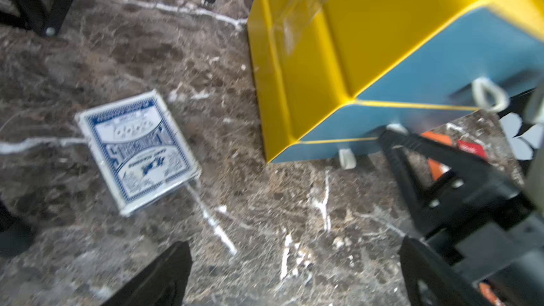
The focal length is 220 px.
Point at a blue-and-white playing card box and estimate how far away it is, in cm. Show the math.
Position in the image: (144, 158)
Opposite edges: (118, 101), (162, 195)
Apparent size = √((162 − 118)² + (195 − 101)²) = 104 px
True size ≈ 9.1 cm
Depth = focal length × true size / apparent size = 220 × 9.1 / 104 = 19.2 cm
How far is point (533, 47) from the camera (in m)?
0.123
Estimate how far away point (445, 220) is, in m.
0.160
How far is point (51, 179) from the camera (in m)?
0.174
